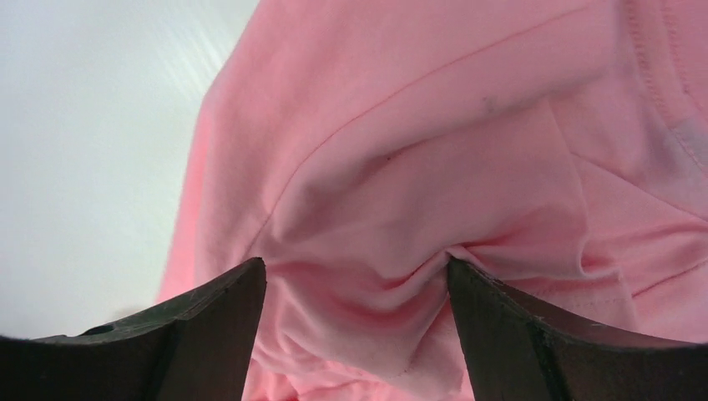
**Question:** How far does the camera sit from the spot at <402, 107> (cm)? No need to be exact. Number only.
**Answer:** 12

**Question:** what is distance of the pink cloth near <434, 150> to the camera
Report lengths in cm. No need to be exact. Number only. If something is missing from the image, reply 'unknown'.
**Answer:** 13

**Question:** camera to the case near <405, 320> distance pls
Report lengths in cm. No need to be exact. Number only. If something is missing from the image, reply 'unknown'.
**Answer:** unknown

**Question:** Compute the depth of the spot at <439, 328> in camera coordinates. Report lengths in cm. No need to be exact. Number only.
**Answer:** 15

